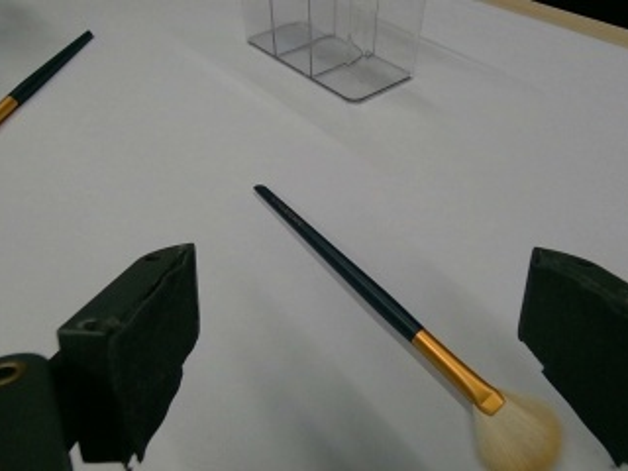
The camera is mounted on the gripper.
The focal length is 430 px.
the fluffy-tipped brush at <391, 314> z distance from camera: 16.4 cm
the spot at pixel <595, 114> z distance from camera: 25.6 cm
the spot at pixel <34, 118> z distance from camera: 27.1 cm
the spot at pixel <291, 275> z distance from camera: 18.2 cm
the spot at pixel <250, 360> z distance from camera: 15.7 cm
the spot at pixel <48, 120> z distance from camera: 27.0 cm
